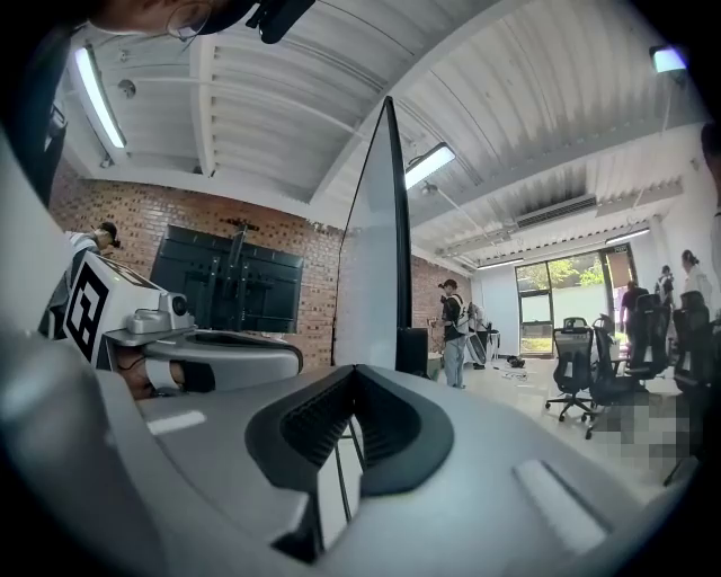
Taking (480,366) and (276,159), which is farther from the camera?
(480,366)

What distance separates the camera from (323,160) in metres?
1.577

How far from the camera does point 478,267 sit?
381.3 centimetres

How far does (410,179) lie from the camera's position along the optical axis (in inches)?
54.65

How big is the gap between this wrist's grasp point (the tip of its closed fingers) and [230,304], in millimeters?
1183

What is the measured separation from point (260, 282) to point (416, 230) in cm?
269.7

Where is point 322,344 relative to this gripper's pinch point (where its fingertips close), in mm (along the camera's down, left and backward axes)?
(669, 458, -1846)

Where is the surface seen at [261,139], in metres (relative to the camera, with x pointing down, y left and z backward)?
(-1.434, 0.983, -1.229)

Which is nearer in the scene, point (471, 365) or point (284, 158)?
point (284, 158)

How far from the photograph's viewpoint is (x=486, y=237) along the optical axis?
2.621 metres

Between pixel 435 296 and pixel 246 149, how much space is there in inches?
153.05

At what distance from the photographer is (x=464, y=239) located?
313.0 centimetres

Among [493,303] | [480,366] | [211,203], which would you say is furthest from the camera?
[493,303]

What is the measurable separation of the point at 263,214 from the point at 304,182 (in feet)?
2.139

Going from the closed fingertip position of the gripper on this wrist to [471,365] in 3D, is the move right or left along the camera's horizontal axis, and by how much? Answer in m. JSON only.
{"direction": "right", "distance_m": 2.492}

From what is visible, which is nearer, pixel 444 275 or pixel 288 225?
pixel 288 225

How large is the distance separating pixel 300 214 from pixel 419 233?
216.6 centimetres

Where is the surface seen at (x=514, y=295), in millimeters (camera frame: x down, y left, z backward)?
(269, -3533, -3152)

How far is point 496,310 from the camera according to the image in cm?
347.6

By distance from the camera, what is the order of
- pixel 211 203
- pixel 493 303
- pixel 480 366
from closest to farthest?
pixel 211 203 < pixel 480 366 < pixel 493 303

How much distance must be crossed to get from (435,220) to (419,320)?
1.773 meters

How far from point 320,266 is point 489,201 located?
99.94 inches

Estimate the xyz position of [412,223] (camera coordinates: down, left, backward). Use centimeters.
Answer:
(-98.8, -83.8, -262.5)

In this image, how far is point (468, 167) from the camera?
1.510 metres

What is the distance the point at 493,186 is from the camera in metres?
1.547

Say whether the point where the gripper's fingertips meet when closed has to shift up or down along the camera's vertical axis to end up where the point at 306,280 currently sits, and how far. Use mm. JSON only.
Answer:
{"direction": "up", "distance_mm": 103}

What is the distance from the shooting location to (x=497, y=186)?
151.6cm
